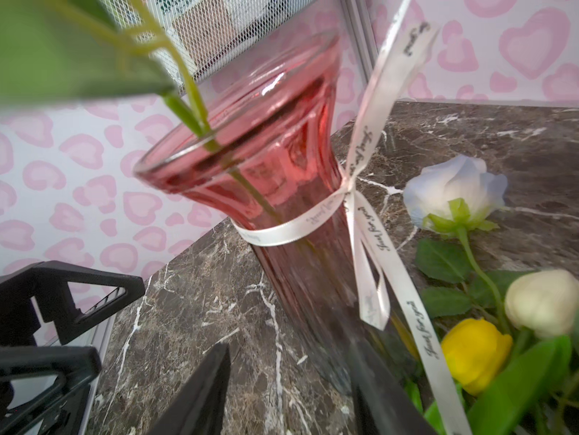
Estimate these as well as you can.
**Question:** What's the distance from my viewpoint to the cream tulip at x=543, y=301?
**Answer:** Roughly 15.2 centimetres.

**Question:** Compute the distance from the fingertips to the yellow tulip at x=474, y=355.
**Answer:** Roughly 14.4 centimetres.

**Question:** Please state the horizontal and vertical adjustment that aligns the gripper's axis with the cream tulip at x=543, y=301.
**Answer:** Right: 16.2 centimetres and down: 2.4 centimetres.

